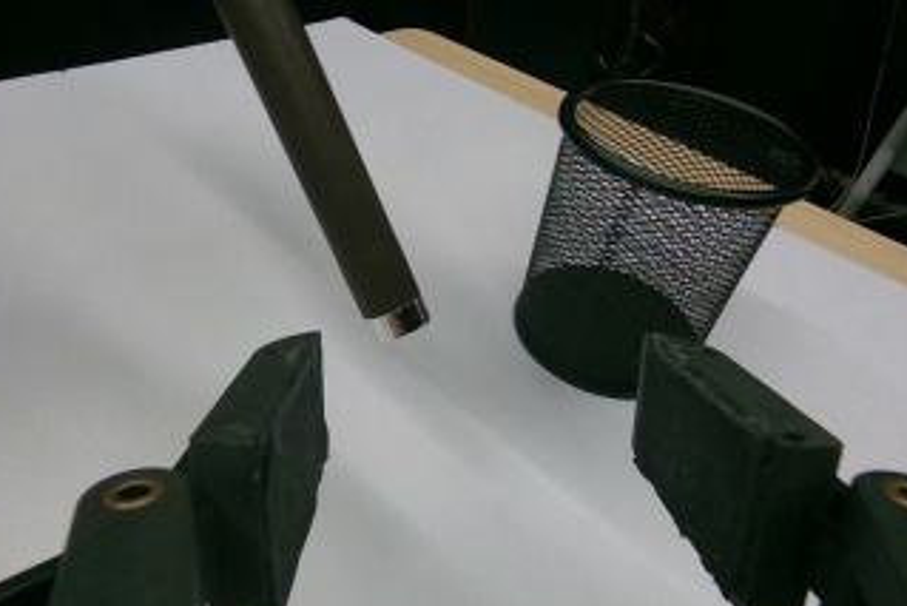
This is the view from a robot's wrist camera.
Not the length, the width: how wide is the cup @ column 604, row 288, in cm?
7.6cm
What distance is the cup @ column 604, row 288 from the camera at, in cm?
22.5cm
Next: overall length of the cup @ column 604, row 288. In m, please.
0.127m
